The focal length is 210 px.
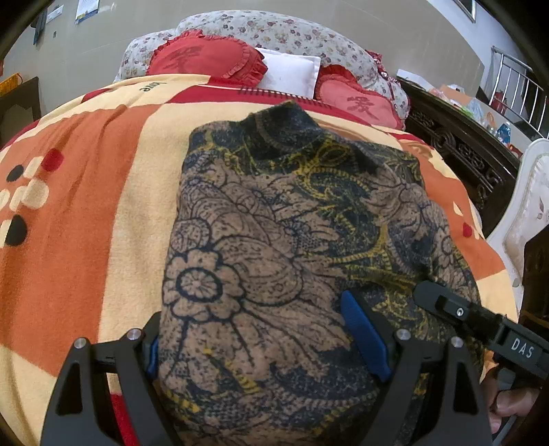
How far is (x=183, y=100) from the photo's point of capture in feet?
0.641

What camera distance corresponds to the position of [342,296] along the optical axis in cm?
10.3

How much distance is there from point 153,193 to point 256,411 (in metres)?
0.137

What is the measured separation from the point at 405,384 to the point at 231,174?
0.129m

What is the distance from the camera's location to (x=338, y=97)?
2.048ft

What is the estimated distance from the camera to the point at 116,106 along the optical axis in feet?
0.558

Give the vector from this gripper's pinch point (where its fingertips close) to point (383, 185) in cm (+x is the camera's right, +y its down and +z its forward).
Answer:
(9.0, -7.2, 0.9)

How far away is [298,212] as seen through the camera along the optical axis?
0.124 metres

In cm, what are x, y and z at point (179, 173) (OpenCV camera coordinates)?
(-6.1, -4.3, 13.7)

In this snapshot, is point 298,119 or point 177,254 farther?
point 298,119

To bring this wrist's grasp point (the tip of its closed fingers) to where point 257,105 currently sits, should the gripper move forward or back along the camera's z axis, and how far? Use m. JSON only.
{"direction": "forward", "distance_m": 0.062}

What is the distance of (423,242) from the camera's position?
0.118m

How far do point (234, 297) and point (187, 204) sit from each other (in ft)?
0.180

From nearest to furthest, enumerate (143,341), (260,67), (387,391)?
1. (387,391)
2. (143,341)
3. (260,67)

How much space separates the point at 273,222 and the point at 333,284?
0.154 ft

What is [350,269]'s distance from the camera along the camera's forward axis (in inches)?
4.37

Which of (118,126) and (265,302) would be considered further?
(118,126)

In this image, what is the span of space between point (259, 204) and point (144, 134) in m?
0.129

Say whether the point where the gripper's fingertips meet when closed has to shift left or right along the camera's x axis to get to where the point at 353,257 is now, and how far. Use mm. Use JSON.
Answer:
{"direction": "right", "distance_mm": 52}

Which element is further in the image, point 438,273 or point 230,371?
point 438,273

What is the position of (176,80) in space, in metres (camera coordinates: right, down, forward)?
(-0.158, -0.271, 0.274)

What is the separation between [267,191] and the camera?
0.122m

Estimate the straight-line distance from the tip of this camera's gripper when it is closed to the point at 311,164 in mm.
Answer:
90

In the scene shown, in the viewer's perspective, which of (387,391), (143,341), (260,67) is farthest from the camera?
(260,67)

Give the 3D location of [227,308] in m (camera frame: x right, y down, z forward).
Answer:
(-0.014, 0.028, 0.074)

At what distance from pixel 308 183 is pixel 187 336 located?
4.54 inches

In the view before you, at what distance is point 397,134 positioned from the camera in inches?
16.30
